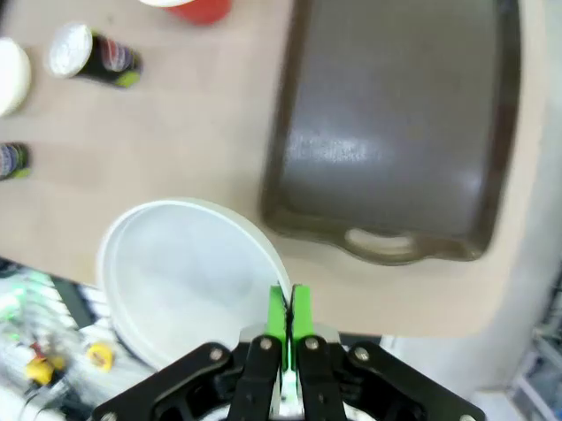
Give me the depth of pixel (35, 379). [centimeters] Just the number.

50.7

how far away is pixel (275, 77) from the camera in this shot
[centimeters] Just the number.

32.7

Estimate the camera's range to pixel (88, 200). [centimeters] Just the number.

36.1

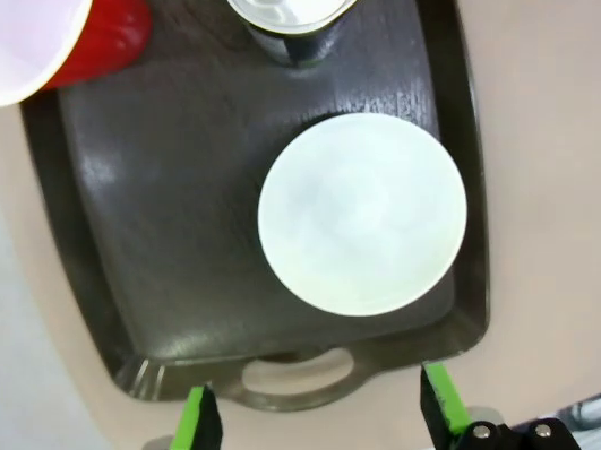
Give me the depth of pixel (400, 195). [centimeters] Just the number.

22.4

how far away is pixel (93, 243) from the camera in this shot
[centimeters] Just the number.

27.2

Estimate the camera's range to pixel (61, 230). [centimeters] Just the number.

24.9

